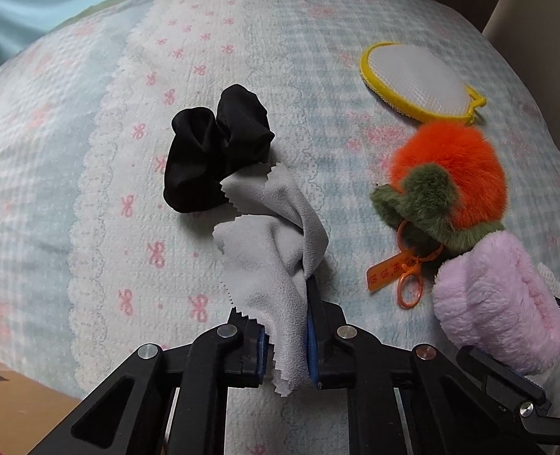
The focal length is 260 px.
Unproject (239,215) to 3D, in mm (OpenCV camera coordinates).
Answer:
(-23, -7, 148)

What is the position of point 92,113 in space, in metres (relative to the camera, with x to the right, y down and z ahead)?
(-0.173, -0.101, 0.174)

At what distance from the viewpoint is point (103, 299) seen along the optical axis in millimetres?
132

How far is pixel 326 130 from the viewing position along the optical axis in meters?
0.167

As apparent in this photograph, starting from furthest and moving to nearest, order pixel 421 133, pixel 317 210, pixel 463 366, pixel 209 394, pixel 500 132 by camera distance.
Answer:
pixel 500 132 > pixel 317 210 > pixel 421 133 > pixel 463 366 > pixel 209 394

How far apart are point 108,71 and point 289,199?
0.252m

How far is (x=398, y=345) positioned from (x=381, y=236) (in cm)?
6.5

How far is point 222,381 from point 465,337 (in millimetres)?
104

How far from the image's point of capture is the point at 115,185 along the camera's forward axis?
0.154m

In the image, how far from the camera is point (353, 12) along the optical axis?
22.2cm

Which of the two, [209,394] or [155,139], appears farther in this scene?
[155,139]

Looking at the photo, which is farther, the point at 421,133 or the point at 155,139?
the point at 155,139

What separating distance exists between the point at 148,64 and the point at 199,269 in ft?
0.664

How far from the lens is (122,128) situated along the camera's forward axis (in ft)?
0.550

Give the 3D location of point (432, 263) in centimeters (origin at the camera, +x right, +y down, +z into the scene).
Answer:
(9.2, 2.3, 13.7)

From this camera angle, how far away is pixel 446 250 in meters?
0.130

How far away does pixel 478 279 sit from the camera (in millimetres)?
84

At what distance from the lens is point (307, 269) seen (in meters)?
0.109

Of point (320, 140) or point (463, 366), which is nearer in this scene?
point (463, 366)

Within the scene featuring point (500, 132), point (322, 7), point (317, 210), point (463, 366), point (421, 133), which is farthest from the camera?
point (322, 7)

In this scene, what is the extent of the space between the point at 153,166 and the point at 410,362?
177 mm

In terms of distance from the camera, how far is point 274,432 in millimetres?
111

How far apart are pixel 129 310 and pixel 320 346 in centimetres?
11.7
